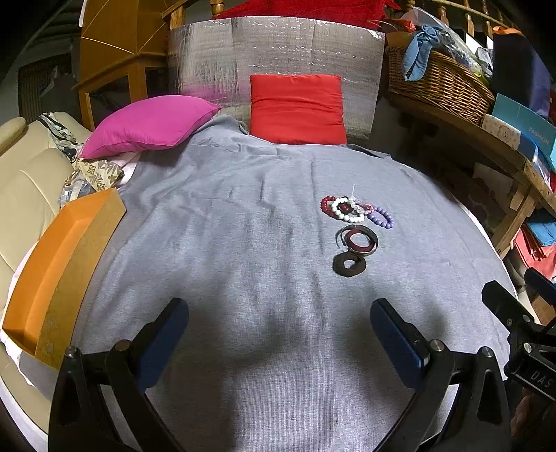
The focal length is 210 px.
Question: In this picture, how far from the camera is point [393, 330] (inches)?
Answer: It's roughly 3.1 inches from the lens.

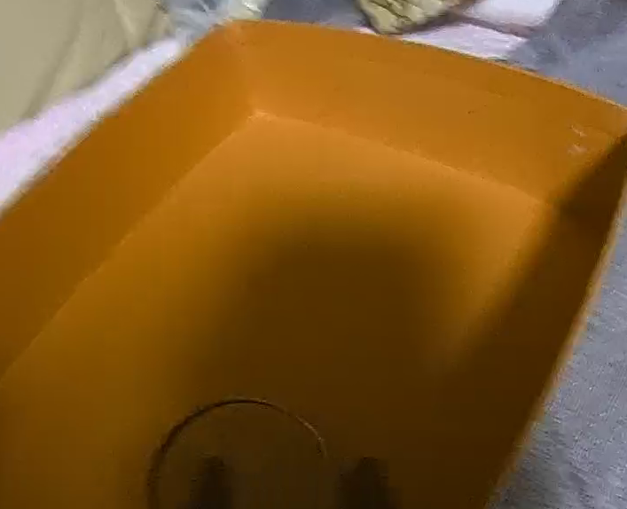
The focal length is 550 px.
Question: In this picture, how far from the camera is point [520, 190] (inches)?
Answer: It's roughly 8.9 inches from the lens.

